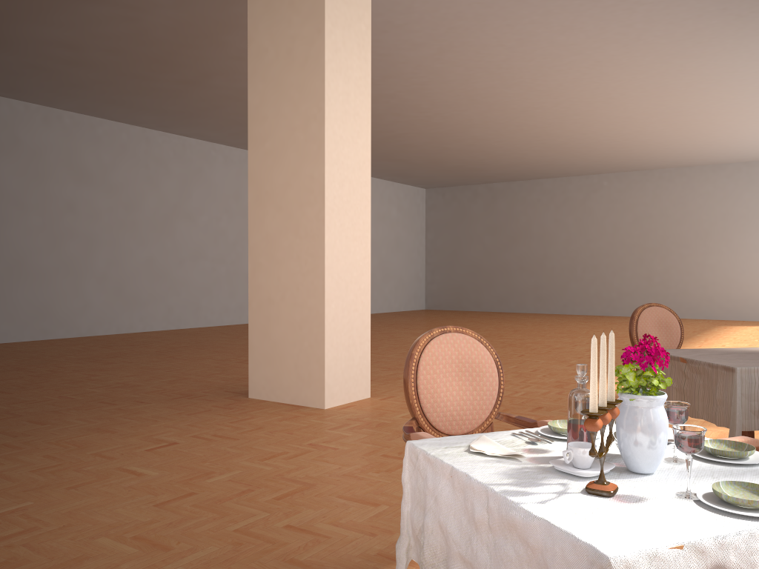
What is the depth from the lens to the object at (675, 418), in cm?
153.1
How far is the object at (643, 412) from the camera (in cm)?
145.0
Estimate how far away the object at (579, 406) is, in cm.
155.0
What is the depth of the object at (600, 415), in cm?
131.2
